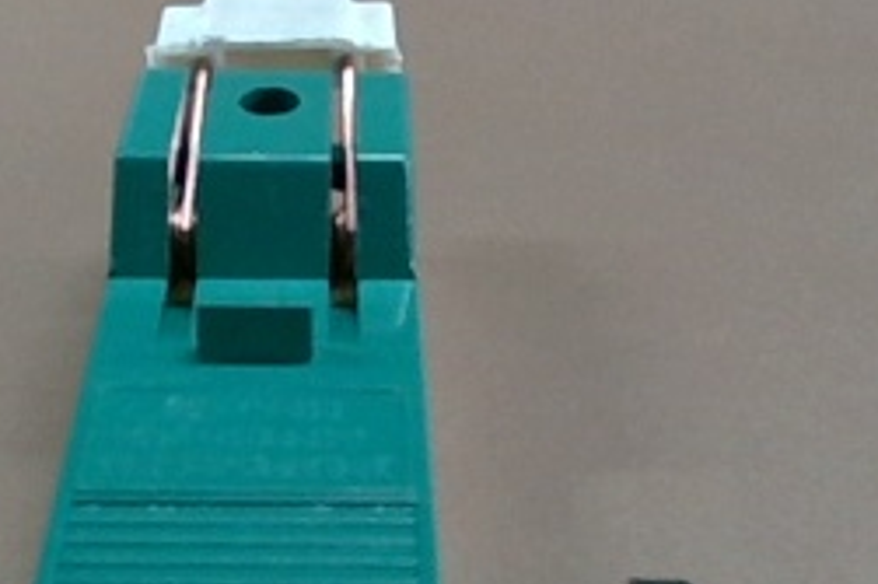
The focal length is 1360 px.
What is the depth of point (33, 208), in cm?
25.9
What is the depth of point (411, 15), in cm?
34.1
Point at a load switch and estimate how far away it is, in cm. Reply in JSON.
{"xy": [250, 480], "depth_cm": 15.5}
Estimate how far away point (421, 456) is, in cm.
16.0
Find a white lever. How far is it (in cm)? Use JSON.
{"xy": [285, 5], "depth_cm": 21.9}
